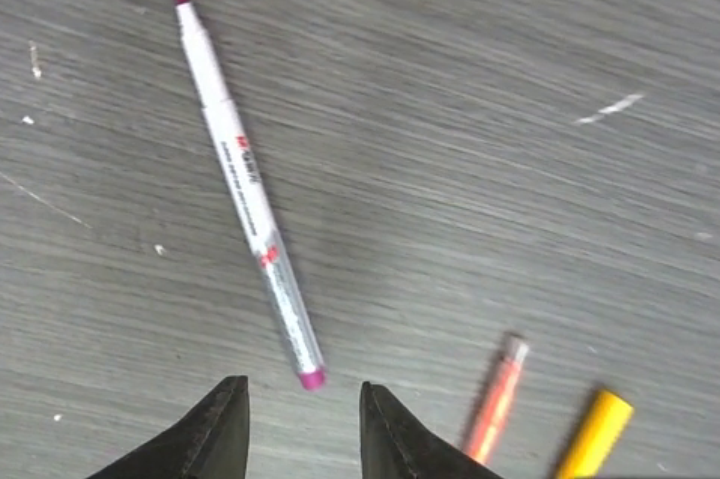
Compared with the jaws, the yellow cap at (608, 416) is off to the right.
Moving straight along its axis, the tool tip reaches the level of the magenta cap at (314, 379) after 0.037m.
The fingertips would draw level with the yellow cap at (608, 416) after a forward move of 0.033m.
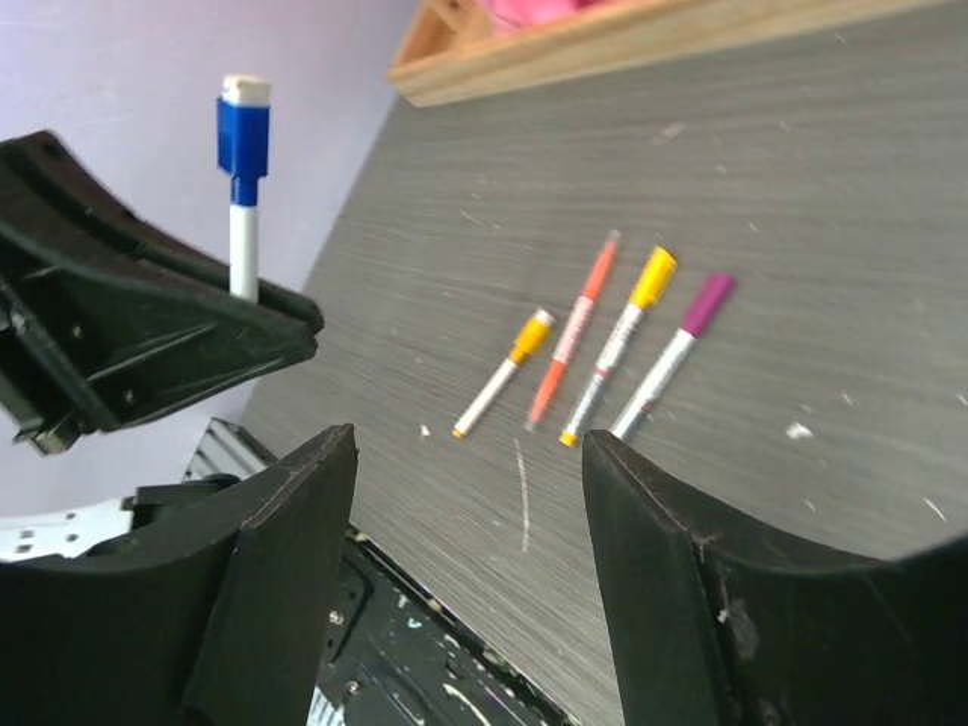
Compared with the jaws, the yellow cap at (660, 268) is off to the right.
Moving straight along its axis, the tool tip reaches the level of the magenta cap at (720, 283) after 0.180m.
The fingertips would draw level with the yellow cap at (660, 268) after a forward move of 0.211m.
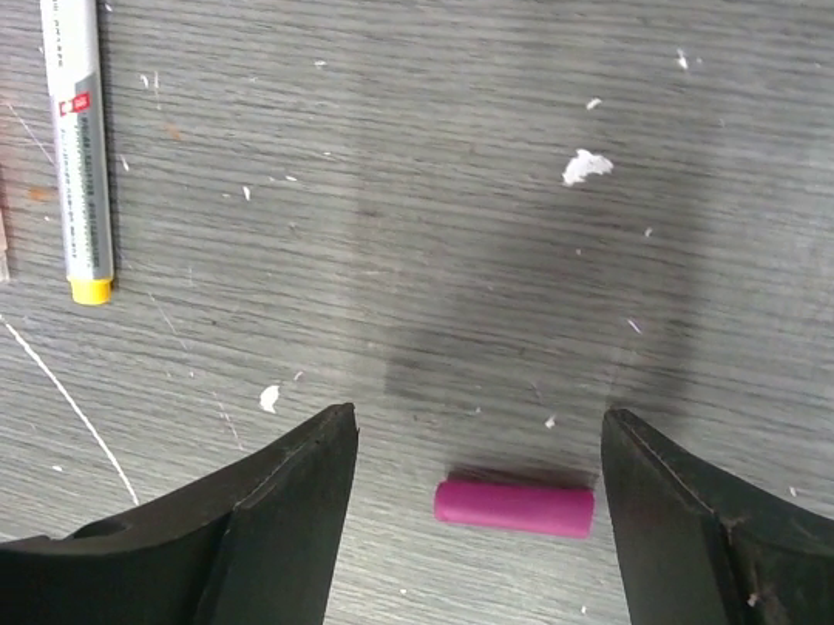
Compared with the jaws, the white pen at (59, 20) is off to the left.
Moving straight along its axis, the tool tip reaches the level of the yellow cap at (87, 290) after 0.033m.
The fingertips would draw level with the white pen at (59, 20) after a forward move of 0.059m.
